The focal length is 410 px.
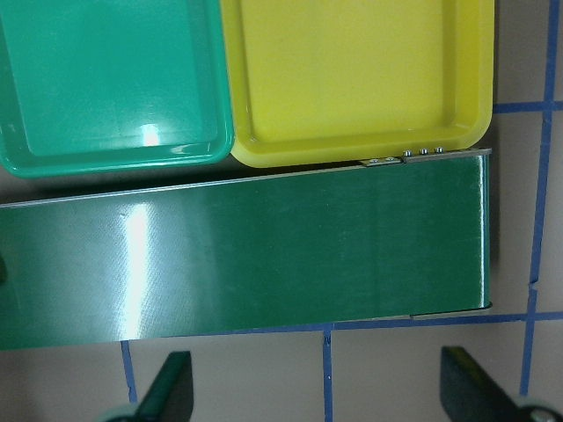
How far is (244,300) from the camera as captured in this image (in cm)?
40.4

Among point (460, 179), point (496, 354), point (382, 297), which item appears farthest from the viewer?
point (496, 354)

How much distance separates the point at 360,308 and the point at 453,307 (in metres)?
0.092

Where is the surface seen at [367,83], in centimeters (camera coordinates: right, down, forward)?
(8.3, -13.0, 42.0)

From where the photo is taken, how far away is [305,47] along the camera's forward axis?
41.4 centimetres

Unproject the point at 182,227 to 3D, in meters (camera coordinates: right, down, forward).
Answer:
(-0.100, 0.018, 0.389)

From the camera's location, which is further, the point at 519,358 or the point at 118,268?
the point at 519,358

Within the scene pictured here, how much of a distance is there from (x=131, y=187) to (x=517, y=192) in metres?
0.423

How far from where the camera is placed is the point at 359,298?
401 mm

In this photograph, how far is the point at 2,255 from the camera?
0.397 meters

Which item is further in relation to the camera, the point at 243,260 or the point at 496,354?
the point at 496,354

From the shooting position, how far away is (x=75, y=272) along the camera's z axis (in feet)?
1.314

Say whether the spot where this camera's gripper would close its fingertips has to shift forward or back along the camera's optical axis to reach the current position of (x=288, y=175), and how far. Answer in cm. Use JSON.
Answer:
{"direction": "forward", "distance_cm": 21.6}

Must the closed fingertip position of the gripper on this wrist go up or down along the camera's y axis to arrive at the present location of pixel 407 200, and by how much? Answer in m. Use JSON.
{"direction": "up", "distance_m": 0.068}

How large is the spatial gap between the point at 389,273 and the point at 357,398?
0.660 feet

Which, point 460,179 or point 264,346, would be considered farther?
point 264,346

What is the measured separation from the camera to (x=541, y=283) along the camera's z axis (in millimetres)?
465

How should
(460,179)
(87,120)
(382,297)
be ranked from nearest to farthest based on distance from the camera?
(460,179) → (382,297) → (87,120)

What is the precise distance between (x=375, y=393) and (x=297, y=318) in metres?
0.178

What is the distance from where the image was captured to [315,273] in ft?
1.302

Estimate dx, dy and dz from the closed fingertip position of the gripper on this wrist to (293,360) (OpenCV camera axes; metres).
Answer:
(-0.003, 0.124, 0.331)

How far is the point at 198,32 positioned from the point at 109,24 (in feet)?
0.297

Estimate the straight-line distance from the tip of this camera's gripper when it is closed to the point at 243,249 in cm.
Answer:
24.0

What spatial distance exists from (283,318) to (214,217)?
123mm

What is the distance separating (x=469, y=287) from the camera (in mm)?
397

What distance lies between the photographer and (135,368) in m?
0.497

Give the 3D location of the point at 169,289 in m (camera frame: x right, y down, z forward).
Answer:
(-0.116, 0.081, 0.403)
